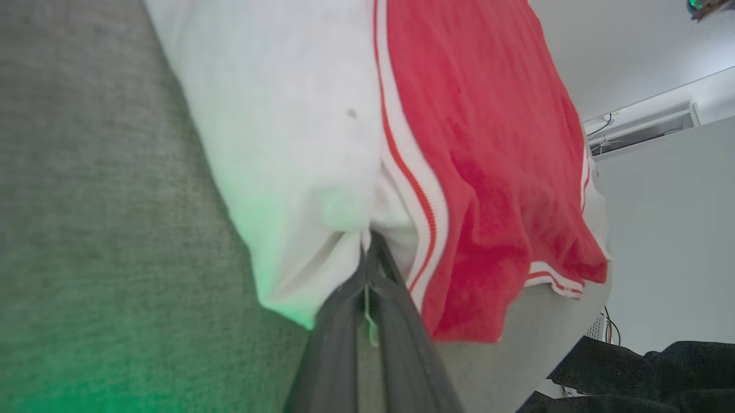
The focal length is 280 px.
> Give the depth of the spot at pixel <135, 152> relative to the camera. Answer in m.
Approximately 0.069 metres.
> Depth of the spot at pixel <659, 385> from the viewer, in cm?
Approximately 49.1 centimetres.
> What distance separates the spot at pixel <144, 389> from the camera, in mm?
It's 64 millimetres away.
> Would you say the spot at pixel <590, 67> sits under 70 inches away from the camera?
yes
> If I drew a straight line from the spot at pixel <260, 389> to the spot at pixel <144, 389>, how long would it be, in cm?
Around 2.9 centimetres.
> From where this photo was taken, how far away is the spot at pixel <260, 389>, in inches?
It's 3.2 inches away.
